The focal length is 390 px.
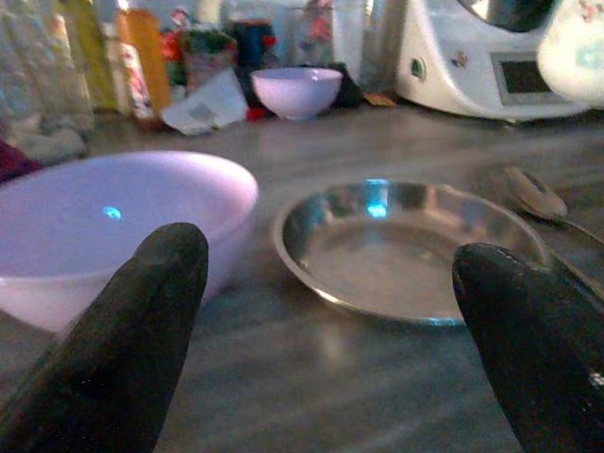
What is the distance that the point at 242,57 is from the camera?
63.3 cm

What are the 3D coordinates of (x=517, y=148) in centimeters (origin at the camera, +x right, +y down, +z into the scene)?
(26.1, -9.6, 46.2)

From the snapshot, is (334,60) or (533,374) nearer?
(533,374)

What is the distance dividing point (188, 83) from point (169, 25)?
90mm

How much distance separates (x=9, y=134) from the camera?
432 millimetres

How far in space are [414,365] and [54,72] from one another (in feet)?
1.932

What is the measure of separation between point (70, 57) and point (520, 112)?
2.079 ft

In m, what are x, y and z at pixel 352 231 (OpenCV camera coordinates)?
(0.035, 0.003, 0.273)

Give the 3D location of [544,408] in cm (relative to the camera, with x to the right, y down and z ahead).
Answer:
(4.2, 3.2, 6.7)

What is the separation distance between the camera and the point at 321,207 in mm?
274

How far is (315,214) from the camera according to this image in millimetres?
270

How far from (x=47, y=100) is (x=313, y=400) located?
22.25 inches

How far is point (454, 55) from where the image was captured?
1.745 ft

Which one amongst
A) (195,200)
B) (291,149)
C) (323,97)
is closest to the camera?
(195,200)

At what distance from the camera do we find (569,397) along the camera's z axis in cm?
6.1

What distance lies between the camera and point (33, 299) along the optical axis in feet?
0.484

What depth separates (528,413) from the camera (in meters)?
0.070

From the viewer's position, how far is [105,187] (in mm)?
244

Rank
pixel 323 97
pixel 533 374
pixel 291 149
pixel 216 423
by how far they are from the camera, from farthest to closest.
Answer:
pixel 323 97, pixel 291 149, pixel 216 423, pixel 533 374

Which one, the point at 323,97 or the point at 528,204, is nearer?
the point at 528,204

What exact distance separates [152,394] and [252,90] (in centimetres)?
58.5

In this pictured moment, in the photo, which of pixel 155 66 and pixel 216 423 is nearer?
pixel 216 423

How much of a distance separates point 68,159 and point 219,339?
34.7 centimetres
